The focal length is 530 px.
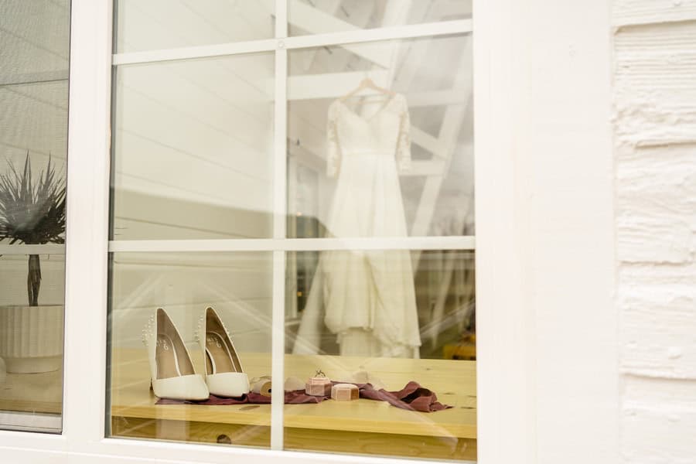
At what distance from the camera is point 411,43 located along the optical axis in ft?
3.32

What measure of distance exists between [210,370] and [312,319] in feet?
0.79

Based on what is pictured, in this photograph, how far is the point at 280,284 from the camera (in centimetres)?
103

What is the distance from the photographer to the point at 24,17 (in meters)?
1.18

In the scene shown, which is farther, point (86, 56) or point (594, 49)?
point (86, 56)

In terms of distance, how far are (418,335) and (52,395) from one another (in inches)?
30.1

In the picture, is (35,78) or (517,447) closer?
(517,447)

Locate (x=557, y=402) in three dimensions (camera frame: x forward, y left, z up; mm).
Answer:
(829, -325, -265)

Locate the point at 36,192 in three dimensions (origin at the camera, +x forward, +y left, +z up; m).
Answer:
(1.16, 0.67, 0.09)

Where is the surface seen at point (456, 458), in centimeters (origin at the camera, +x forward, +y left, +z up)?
(92, -19, -39)

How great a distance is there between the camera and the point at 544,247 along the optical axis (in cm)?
85

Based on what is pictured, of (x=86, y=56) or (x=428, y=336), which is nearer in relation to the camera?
(x=428, y=336)

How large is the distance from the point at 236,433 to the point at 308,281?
0.32 m

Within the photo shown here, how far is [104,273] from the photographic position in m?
1.09

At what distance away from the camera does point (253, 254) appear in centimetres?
104

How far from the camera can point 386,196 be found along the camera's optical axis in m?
1.00

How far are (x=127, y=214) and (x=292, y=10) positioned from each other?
0.54 m

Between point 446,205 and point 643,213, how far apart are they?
0.31m

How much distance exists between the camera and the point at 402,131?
1.00m

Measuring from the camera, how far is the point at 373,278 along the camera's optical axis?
99cm

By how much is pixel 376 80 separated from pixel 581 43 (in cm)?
36
